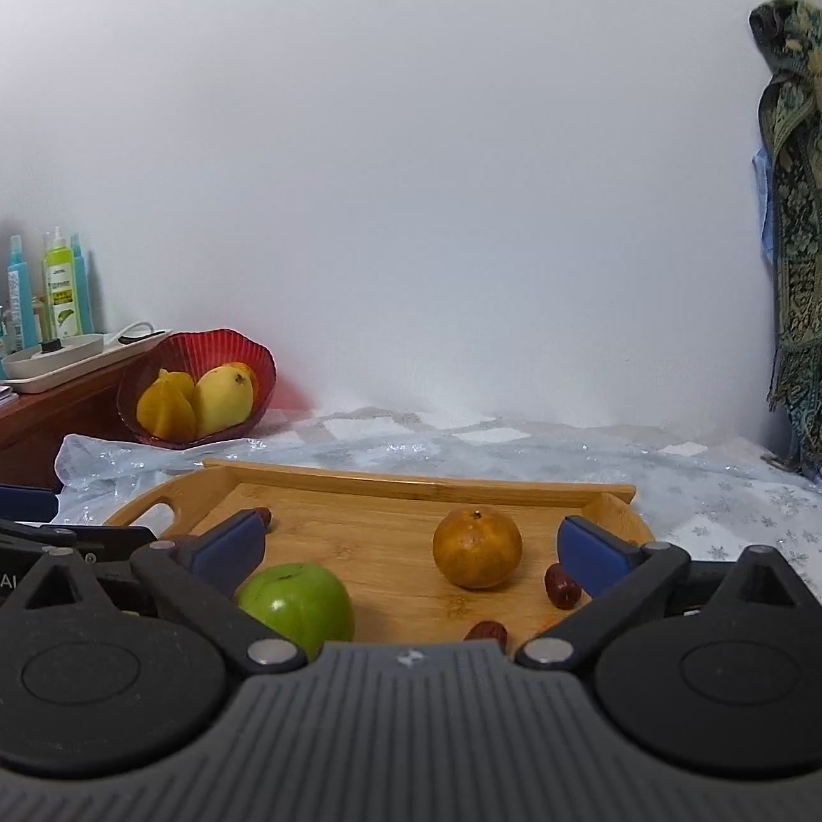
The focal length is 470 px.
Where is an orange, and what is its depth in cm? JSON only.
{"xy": [476, 545], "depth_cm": 25.9}
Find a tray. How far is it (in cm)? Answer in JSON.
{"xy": [363, 525], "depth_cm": 35.0}
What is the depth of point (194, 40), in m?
0.560
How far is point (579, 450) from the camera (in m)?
0.490
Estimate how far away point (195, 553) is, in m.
0.094
